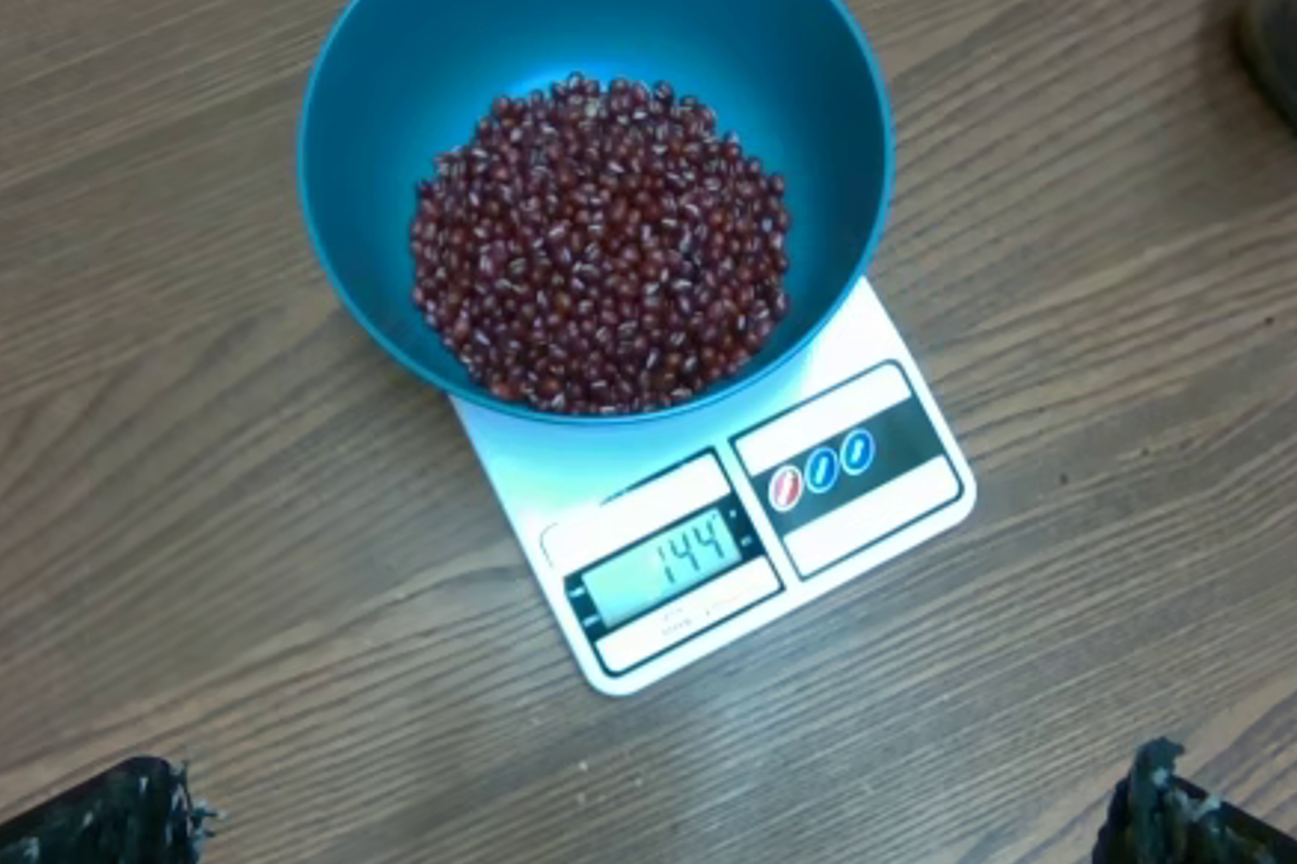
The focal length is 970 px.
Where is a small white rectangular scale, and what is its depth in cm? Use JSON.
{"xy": [707, 515], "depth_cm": 33.4}
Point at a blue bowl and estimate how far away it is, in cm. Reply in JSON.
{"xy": [491, 13], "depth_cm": 31.6}
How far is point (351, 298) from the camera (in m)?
0.26
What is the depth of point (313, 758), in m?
0.33
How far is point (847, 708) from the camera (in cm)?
33.9
